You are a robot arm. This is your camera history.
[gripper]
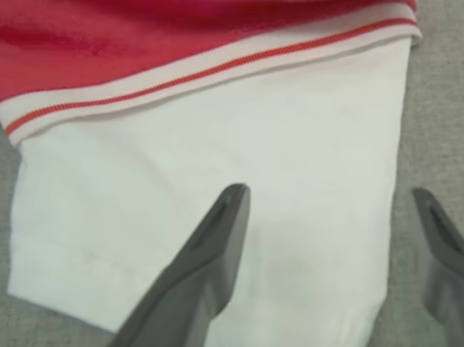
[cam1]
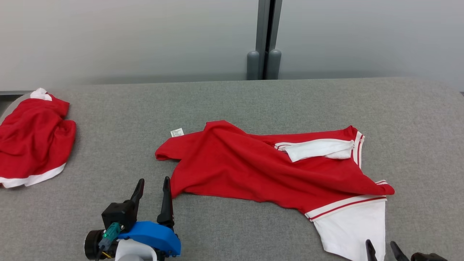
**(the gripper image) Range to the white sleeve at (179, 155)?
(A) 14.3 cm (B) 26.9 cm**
A

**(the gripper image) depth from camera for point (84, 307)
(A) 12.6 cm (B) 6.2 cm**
A

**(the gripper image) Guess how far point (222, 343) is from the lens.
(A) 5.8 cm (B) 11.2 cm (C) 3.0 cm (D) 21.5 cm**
B

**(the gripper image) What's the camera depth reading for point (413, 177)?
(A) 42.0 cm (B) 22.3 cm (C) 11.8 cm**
C

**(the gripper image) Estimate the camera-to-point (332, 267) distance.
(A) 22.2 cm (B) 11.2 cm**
B

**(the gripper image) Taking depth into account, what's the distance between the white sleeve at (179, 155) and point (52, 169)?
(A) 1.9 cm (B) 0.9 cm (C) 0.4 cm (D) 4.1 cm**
D

